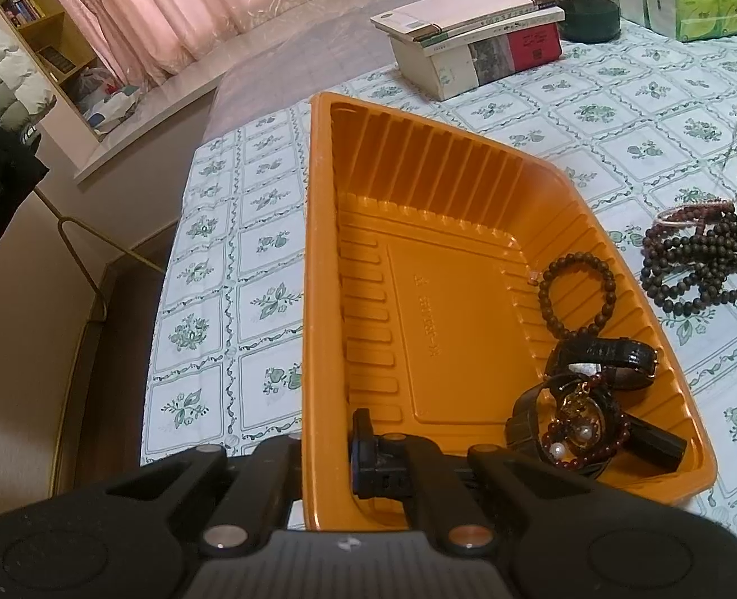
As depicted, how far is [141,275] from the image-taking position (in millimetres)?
1483

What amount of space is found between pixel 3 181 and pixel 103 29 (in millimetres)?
1486

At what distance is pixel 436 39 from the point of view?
44.5 cm

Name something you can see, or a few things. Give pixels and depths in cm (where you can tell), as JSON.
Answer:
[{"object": "black watch", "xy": [607, 355], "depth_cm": 19.3}, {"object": "long dark bead necklace", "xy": [706, 256]}, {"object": "brown bead bracelet", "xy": [577, 295]}, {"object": "orange plastic tray", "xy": [359, 195], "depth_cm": 28.7}]

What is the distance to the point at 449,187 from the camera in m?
0.296

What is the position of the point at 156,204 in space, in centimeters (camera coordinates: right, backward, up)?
(-80.9, -143.9, 37.3)

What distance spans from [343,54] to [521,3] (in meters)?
0.439

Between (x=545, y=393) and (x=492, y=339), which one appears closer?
(x=545, y=393)

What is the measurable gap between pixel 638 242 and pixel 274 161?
45.9cm

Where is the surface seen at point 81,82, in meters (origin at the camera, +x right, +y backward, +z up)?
(-1.318, -1.416, 1.038)

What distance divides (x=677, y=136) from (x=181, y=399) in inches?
22.04

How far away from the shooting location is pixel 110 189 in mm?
1333

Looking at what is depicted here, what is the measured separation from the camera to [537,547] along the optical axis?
0.177 feet

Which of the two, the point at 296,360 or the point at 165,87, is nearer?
the point at 296,360

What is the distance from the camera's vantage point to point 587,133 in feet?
1.225

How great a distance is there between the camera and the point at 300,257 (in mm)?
403

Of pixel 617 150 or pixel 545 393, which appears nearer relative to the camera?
pixel 545 393

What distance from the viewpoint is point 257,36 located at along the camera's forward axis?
140.3cm
